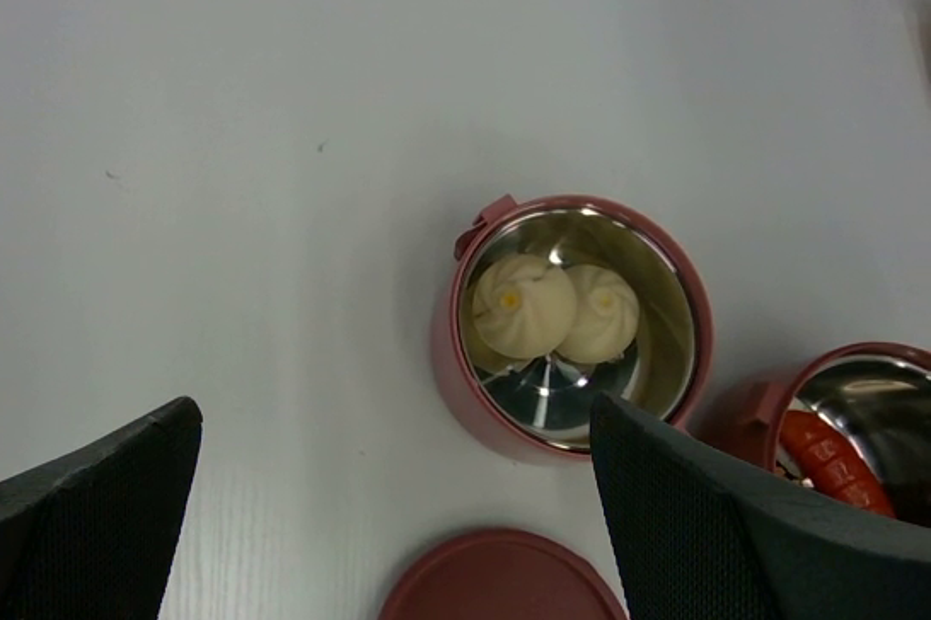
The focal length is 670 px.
In a straight line, how far is the red lid @ (500,617) from the fingertips? Report lengths in cm. Number only. 26.3
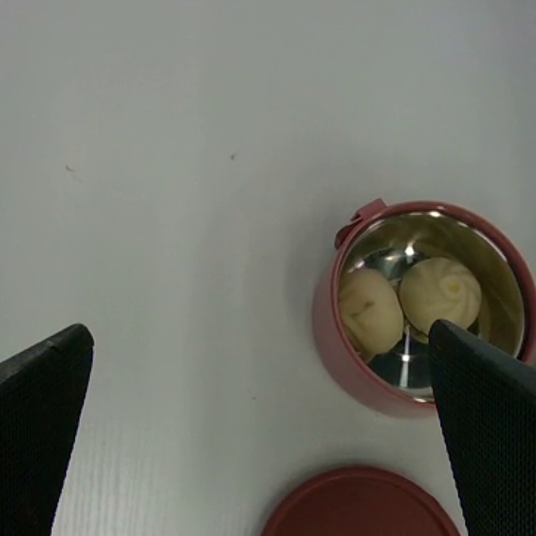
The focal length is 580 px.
In a straight line, how far is the bowl @ (388,237) from the fingertips? Report lengths in cm. Number only. 28.2
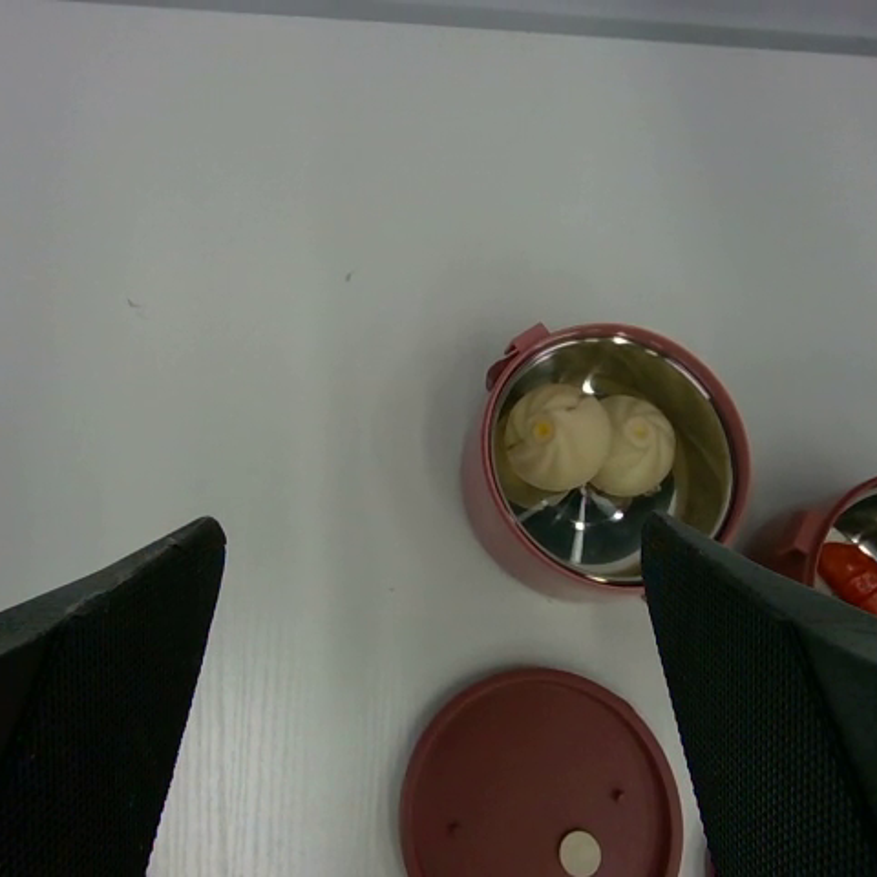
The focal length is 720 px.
In a straight line, how far is the red lid @ (538,759) from the fingertips? Report lengths in cm. Number only. 27.5
